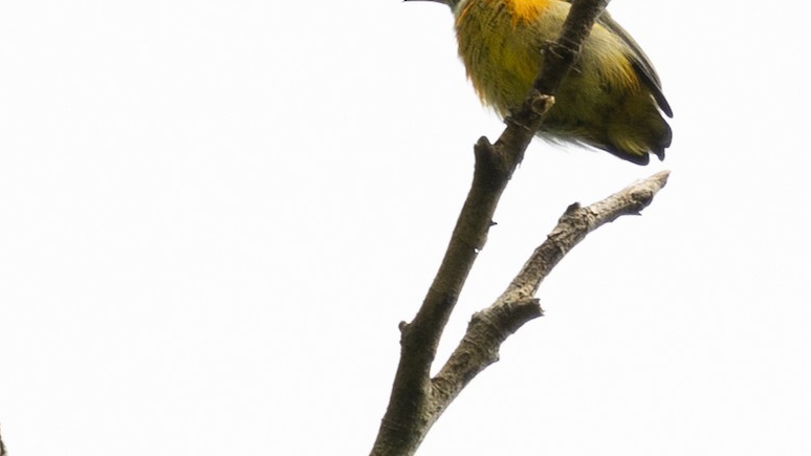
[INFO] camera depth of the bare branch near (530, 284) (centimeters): 57.0
